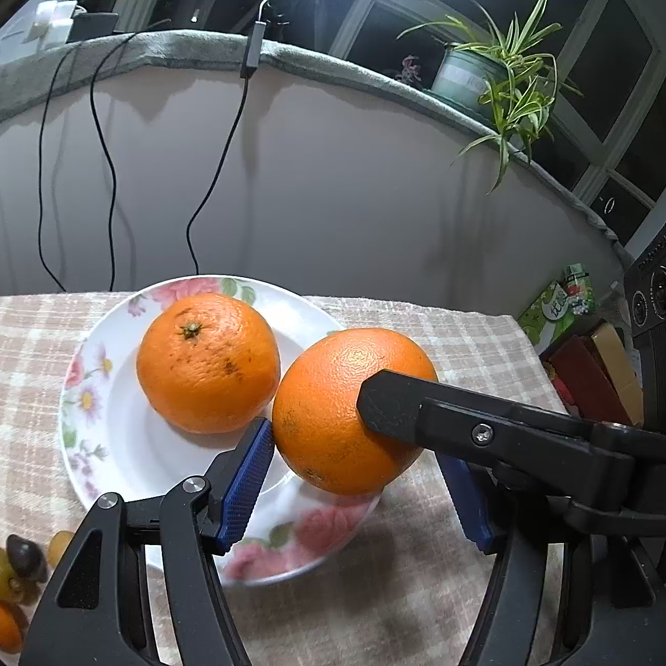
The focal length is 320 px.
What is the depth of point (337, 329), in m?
0.20
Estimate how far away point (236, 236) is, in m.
0.38
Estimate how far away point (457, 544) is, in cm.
16.4
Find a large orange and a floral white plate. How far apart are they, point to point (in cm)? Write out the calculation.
Large orange: at (325, 442), depth ≈ 9.8 cm
Floral white plate: at (120, 447), depth ≈ 11.7 cm
Gap across the image ≈ 10.8 cm
Depth gap = 11.7 - 9.8 = 1.9 cm
Total distance = √(gap across the image² + depth gap²) = √(10.8² + 1.9²) = 11.0 cm
